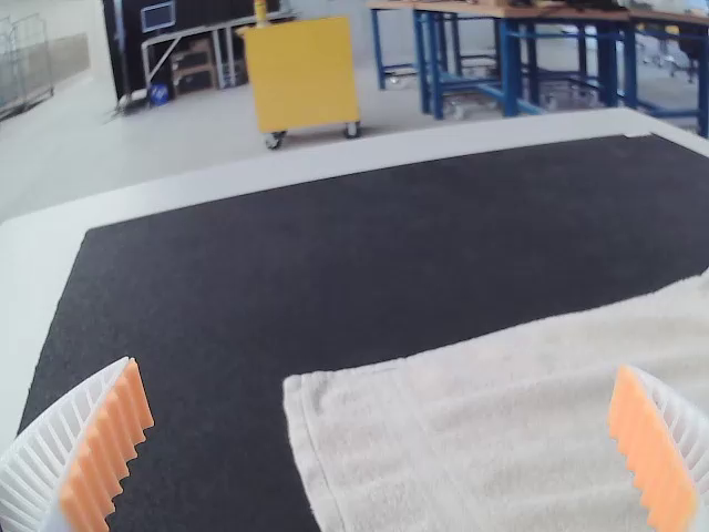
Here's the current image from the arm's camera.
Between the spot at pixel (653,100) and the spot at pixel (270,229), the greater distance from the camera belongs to the spot at pixel (653,100).
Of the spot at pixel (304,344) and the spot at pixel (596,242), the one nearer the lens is the spot at pixel (304,344).
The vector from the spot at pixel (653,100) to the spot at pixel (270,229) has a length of 435 centimeters.
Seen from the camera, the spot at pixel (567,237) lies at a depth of 64 centimeters.
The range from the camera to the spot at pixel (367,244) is 67 centimeters.
